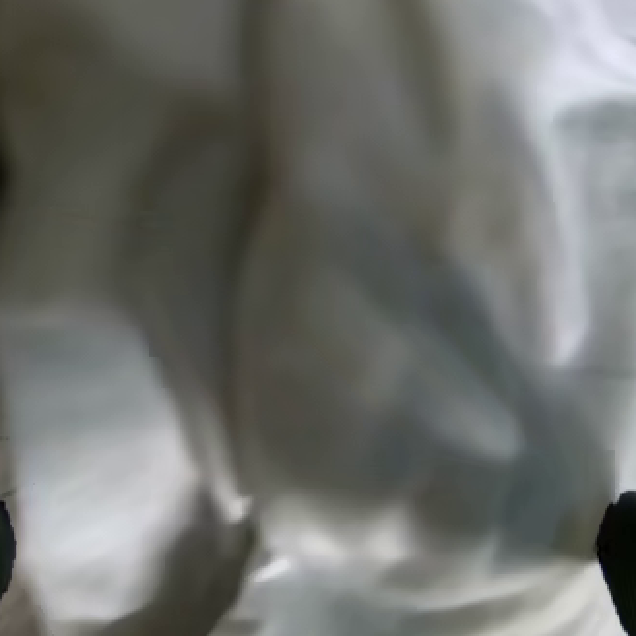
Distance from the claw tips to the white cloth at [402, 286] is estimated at 2.4 inches.
